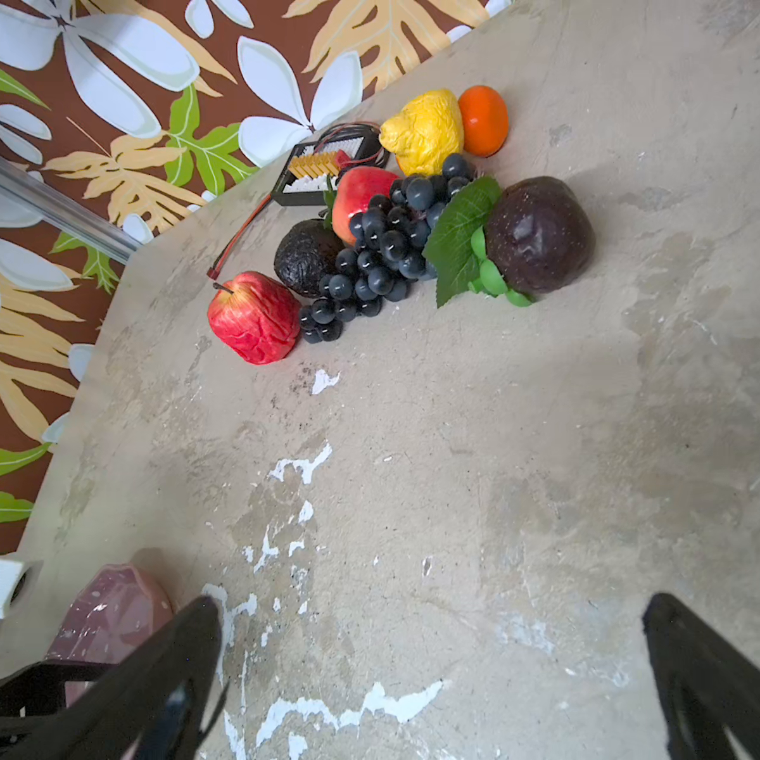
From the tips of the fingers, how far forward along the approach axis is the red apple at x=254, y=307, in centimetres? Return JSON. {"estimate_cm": 26.7}
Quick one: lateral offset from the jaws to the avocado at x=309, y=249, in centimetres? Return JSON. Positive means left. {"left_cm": 9.6}
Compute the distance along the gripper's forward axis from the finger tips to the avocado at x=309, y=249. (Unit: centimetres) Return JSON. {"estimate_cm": 28.5}
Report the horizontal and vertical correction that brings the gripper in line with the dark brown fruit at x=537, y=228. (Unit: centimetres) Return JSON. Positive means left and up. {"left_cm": -5.5, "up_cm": 5.5}
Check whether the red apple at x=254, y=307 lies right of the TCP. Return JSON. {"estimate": false}
